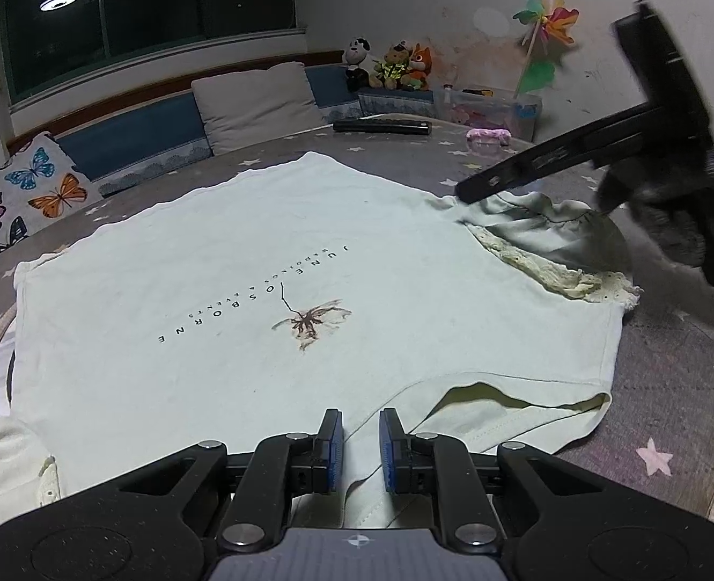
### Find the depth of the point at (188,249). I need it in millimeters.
328mm.

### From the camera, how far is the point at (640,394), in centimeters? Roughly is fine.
17cm.

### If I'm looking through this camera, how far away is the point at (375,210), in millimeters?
357mm.

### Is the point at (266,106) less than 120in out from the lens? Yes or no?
Yes.

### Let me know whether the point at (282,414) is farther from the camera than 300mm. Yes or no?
No.

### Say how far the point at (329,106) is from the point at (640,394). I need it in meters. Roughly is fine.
2.21m.

